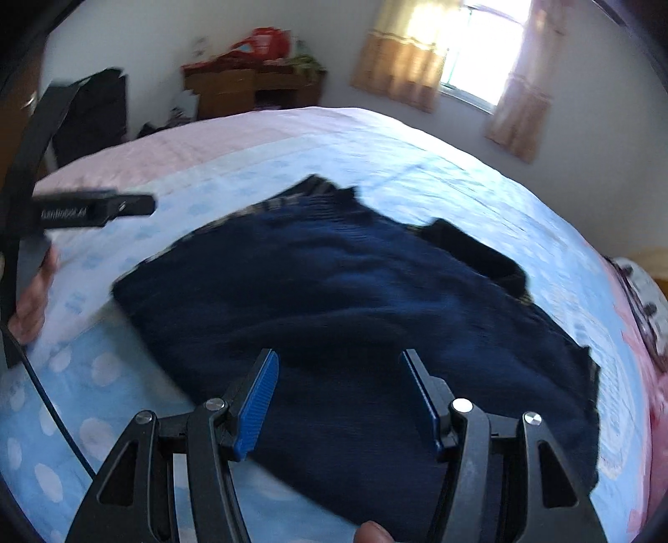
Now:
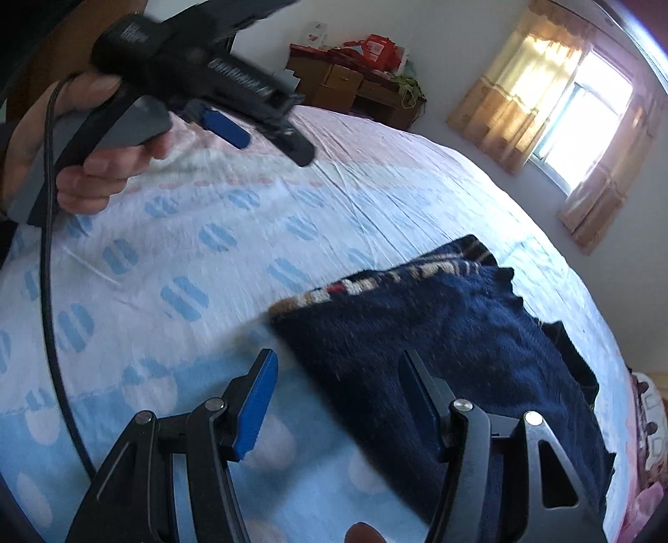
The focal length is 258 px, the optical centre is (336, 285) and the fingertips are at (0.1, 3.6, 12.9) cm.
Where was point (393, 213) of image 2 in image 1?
[240, 186]
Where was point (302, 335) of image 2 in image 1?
[135, 305]
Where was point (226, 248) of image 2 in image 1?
[97, 265]
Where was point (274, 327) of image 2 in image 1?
[117, 301]
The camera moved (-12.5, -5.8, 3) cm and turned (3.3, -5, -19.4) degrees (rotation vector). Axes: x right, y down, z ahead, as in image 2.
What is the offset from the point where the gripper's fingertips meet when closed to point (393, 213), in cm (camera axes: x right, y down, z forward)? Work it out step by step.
In image 1: (240, 186)
Lens distortion: too large to triangulate
Estimated depth ~ 29.3 cm
Right of the camera ~ 6.8 cm
Down from the camera ~ -8.6 cm
Offset = (right, down, depth) - fingertips = (6.8, -8.6, 29.3) - (0.1, 3.6, 12.9) = (6.7, -12.2, 16.4) cm
Between the fingers? no
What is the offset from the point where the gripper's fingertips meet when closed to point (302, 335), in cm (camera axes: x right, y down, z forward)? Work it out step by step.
In image 1: (135, 305)
Lens distortion: too large to triangulate
Estimated depth ~ 13.1 cm
Right of the camera = (x - centre x) * depth / focal length = (302 - 336) * 13.1 / 258 = -1.7 cm
Down from the camera = (y - centre y) * depth / focal length = (335 - 285) * 13.1 / 258 = 2.5 cm
Offset = (right, down, depth) - fingertips = (-1.7, 2.5, 13.1) - (0.1, 3.6, 12.9) = (-1.8, -1.1, 0.2) cm
Between the fingers? yes
